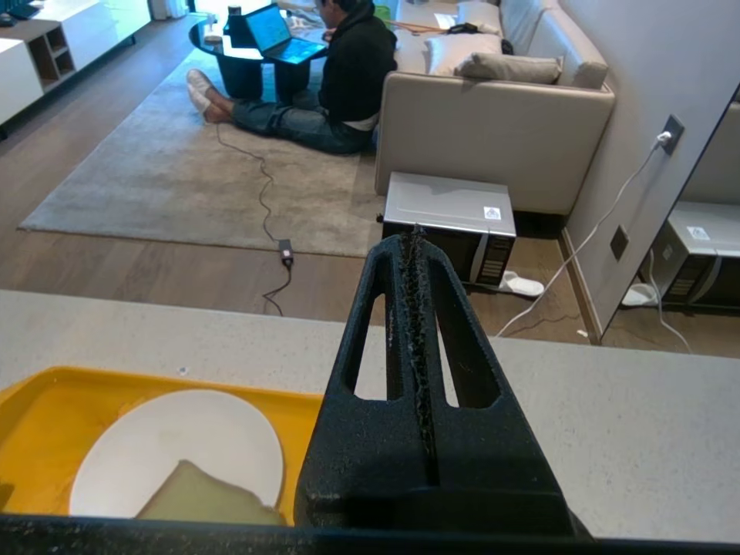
Is point column 635, row 422 less than 0.31m out from the lens? No.
Is point column 87, row 128 less than 1m out from the lens? No.
Is point column 21, row 411 less than 1m out from the lens? Yes.
Is point column 475, row 153 less than 4m out from the lens? Yes.
Is point column 489, row 268 less than 0.9m out from the lens? No.
Is point column 571, row 466 less than 0.2m out from the lens? No.
What distance is there between point column 21, row 411 and point column 475, row 153 (meters)? Tell me briefly. The estimated distance from point column 475, row 153 to point column 21, row 411 is 1.82m.
I'd like the distance from the camera to point column 141, row 238. Use meters. Tell me briefly. Point column 141, row 238 is at a depth of 2.03m.
